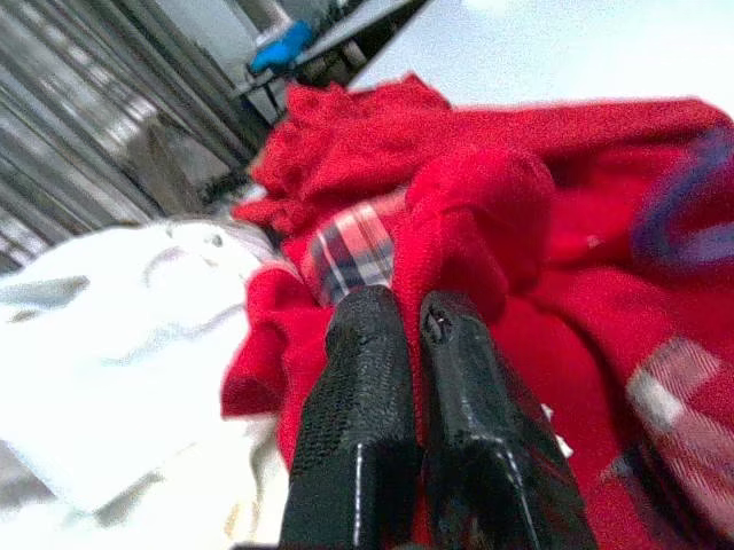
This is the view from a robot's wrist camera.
Distance of the spot at pixel [504, 205] from camera < 5 centimetres?
no
Identify whichever of the spot at pixel [198, 458] and the spot at pixel [252, 289] lies farther from the camera.
Comparing how far the spot at pixel [198, 458] and the spot at pixel [252, 289] are from the camera, the farther is the spot at pixel [252, 289].
closer one? the spot at pixel [408, 282] / the spot at pixel [49, 471]
The spot at pixel [408, 282] and the spot at pixel [49, 471] differ in depth, and the closer of them is the spot at pixel [408, 282].
Please tell me the depth of the spot at pixel [332, 368] as seen from the camera. Round it.
In this image, the depth of the spot at pixel [332, 368] is roughly 7 centimetres.
What's the depth to the spot at pixel [17, 415]? Round it.
From where the picture was taken, the spot at pixel [17, 415] is about 21 centimetres away.
